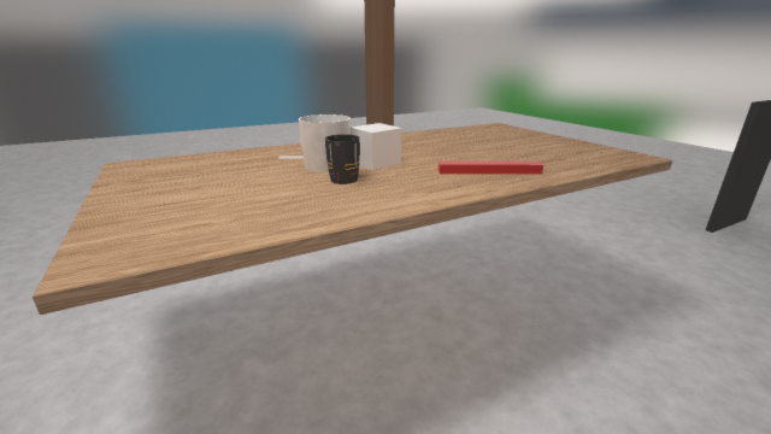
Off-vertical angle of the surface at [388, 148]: 0 degrees
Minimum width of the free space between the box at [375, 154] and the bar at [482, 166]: 10.7 cm
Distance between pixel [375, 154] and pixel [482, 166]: 26.4 cm
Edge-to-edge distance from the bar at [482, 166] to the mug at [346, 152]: 19.8 cm
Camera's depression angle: 23 degrees
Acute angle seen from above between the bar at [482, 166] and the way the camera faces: 90 degrees
